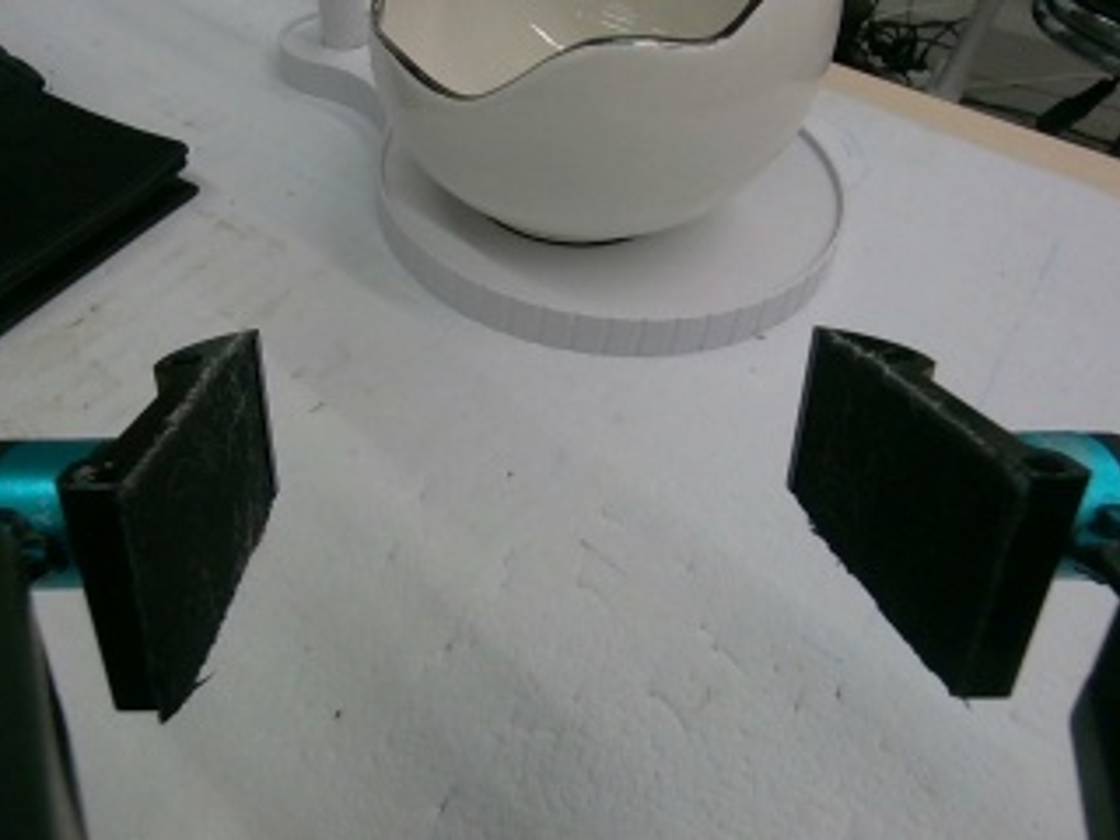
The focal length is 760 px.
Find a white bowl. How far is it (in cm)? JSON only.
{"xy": [593, 113], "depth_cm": 18.0}
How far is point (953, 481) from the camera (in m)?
0.078
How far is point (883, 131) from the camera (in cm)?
32.1
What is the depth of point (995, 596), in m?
0.074
